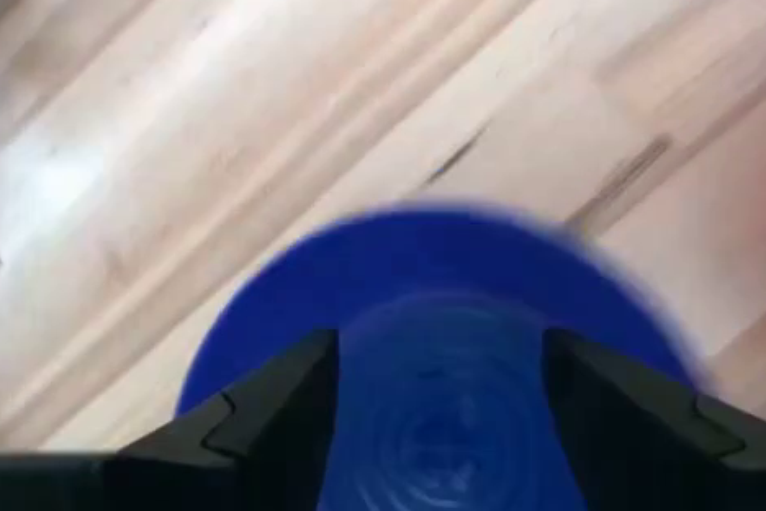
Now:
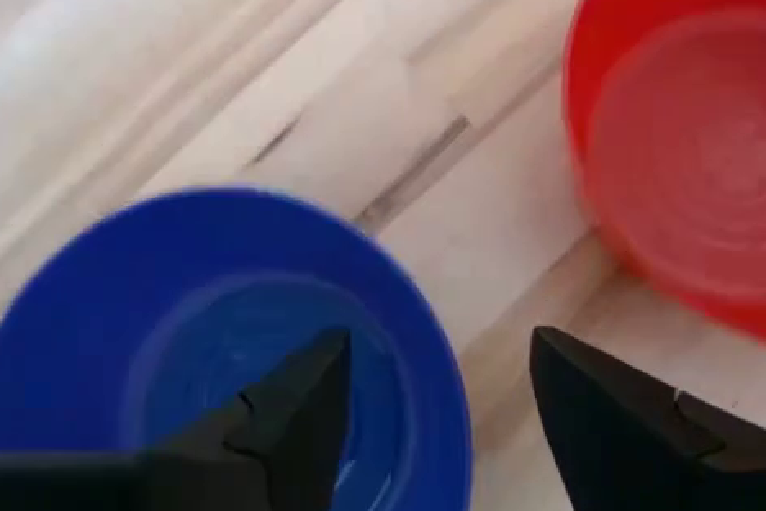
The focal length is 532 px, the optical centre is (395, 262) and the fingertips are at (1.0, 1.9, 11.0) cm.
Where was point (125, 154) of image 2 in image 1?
[297, 170]
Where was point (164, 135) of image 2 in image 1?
[337, 151]
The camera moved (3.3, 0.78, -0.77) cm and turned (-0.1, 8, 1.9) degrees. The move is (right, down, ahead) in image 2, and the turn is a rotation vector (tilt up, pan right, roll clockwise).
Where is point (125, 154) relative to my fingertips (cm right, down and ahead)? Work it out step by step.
Same point in image 1: (297, 170)
Lens distortion: small
Corrected for the turn = (297, 170) rotated by (0.1, -8, -1.9) degrees = (214, 170)
Disparity in x = 214 - 125 = 89 px
Pixels from centre = 214 - 395 = -181 px
Depth = (focal length * move right - pixels from centre * move ahead) / disparity = (532 * 3.3 - (-181) * (-0.77)) / 89 = (1755.6 - 139.37) / 89 = 1616.23 / 89 = 18.2 cm
Right of the camera = (x - centre x) * depth / focal length = (125 - 395) * 18.2 / 532 = -9.2 cm
Down from the camera = (y - centre y) * depth / focal length = (154 - 262) * 18.2 / 532 = -3.7 cm
From the fingertips = (right, down, depth) - fingertips = (-9.2, -3.7, 18.2) - (1.0, 1.9, 11.0) = (-10.2, -5.6, 7.2) cm
Between the fingers? no
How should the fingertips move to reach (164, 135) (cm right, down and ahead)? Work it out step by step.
Same point in image 1: (337, 151)
Lens distortion: small
Corrected for the turn = (337, 151) rotated by (0.1, -8, -1.9) degrees = (256, 150)
Disparity in x = 256 - 164 = 92 px
Pixels from centre = 256 - 395 = -139 px
Depth = (focal length * move right - pixels from centre * move ahead) / disparity = (532 * 3.3 - (-139) * (-0.77)) / 92 = (1755.6 - 107.03) / 92 = 1648.57 / 92 = 17.9 cm
Right of the camera = (x - centre x) * depth / focal length = (164 - 395) * 17.9 / 532 = -7.8 cm
Down from the camera = (y - centre y) * depth / focal length = (135 - 262) * 17.9 / 532 = -4.3 cm
From the fingertips = (right, down, depth) - fingertips = (-7.8, -4.3, 17.9) - (1.0, 1.9, 11.0) = (-8.8, -6.2, 6.9) cm
Between the fingers? no
